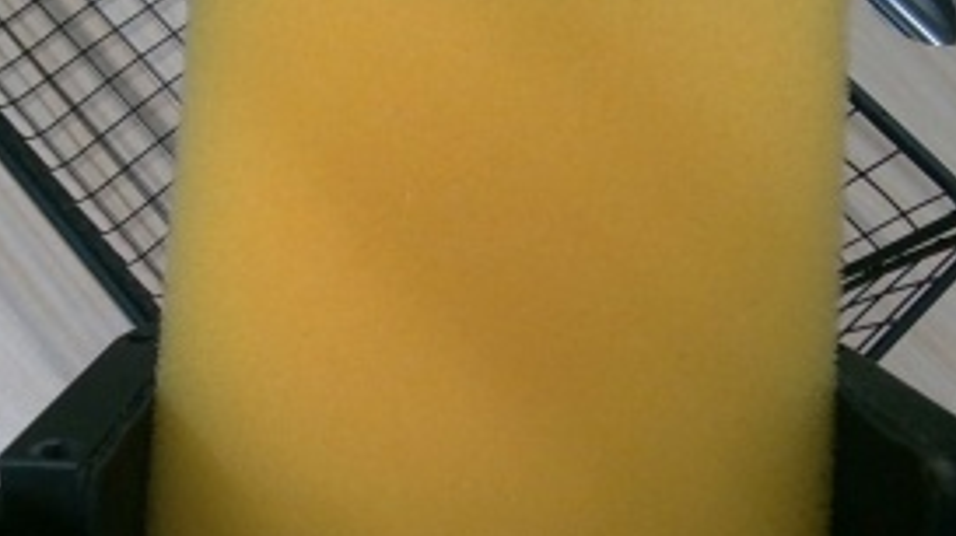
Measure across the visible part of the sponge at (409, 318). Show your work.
Real size: about 6.5 cm
Endpoints: (167, 308), (832, 336)
Apparent size = sqrt((832 - 167)^2 + (336 - 308)^2) = 666 px
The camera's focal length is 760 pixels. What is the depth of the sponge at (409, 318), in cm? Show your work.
Distance = focal length * real size / apparent size = 760 * 6.5 / 666 = 7.4 cm
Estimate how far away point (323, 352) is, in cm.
7.1
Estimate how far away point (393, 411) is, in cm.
7.1
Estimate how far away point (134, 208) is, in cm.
22.9
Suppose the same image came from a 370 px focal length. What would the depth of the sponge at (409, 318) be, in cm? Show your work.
Distance = focal length * real size / apparent size = 370 * 6.5 / 666 = 3.6 cm
